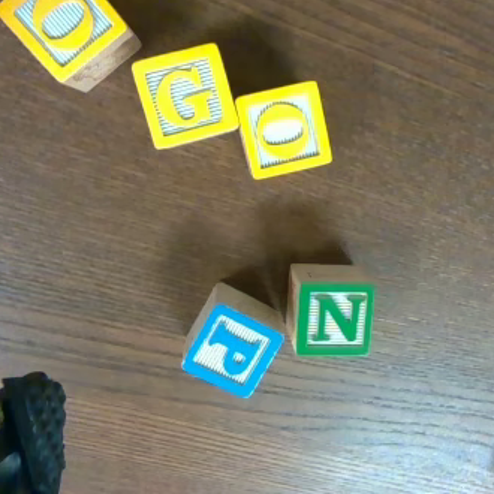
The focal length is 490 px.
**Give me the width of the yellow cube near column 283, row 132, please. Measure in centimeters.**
Just about 3.0 centimeters.

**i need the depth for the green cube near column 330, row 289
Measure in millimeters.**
Close to 187 millimeters.

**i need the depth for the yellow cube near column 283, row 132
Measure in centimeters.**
It's 17.5 centimeters away.

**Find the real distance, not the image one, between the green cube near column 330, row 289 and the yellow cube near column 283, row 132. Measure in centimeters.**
It's about 6.2 centimeters.

